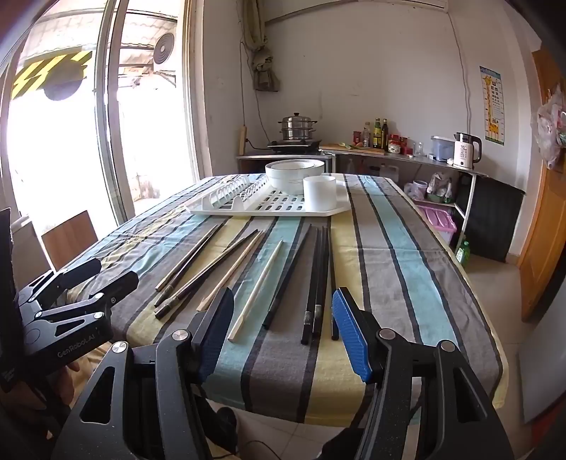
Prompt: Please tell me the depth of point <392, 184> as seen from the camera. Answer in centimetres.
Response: Around 63.9 centimetres.

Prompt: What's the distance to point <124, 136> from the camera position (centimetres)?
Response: Looks like 203.5 centimetres.

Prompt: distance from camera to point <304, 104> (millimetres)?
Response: Approximately 1631 millimetres.

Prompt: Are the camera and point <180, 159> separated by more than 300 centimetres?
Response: Nope

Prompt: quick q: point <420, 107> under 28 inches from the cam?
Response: Nope

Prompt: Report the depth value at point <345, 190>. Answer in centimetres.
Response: The camera is 53.0 centimetres from point <345, 190>.

